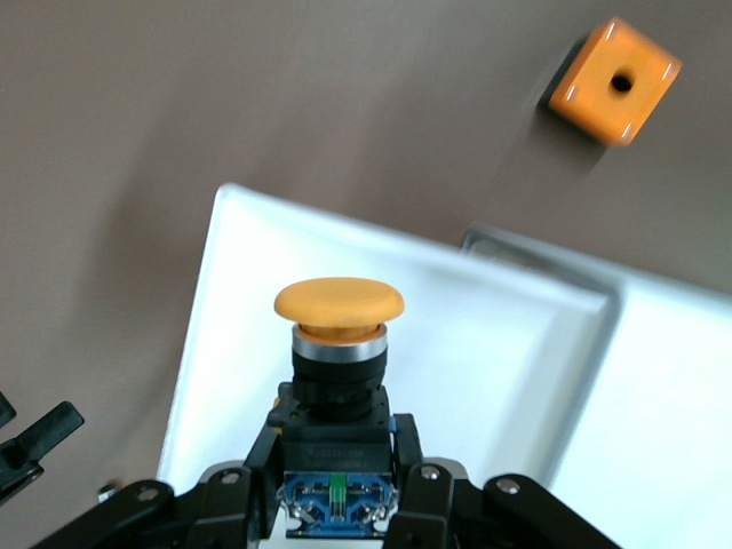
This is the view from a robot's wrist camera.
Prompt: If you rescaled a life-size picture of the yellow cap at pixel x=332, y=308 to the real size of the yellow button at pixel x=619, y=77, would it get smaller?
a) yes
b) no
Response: b)

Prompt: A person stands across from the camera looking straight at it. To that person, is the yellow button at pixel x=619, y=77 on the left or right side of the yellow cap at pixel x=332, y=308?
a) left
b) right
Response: a)

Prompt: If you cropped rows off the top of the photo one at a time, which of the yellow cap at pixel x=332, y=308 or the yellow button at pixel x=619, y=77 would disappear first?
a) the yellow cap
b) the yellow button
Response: b)

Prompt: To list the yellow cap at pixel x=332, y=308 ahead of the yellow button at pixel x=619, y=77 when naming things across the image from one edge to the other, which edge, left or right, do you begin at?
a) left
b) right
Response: a)

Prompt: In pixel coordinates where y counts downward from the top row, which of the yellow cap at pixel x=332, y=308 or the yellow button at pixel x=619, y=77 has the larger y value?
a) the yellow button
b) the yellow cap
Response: b)

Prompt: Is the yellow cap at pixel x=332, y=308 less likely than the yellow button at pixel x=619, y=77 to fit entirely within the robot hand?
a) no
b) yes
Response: a)

